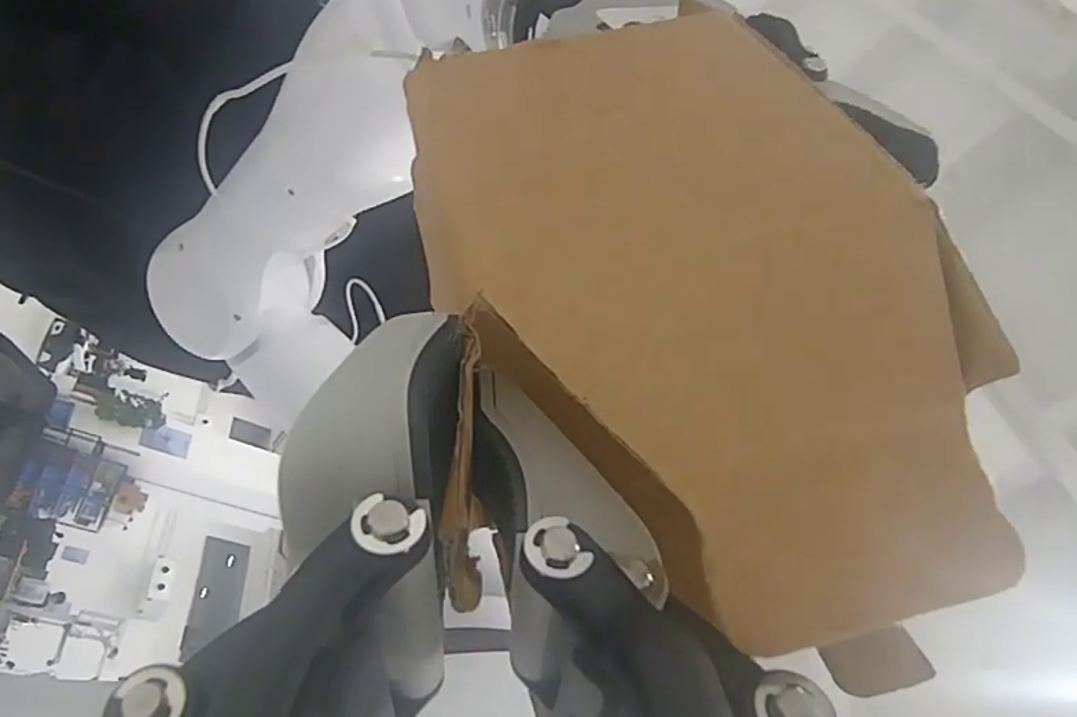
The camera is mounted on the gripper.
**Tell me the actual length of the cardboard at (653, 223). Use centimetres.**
13.4 centimetres.

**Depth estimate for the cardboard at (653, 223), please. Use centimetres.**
Estimated at 11.6 centimetres.

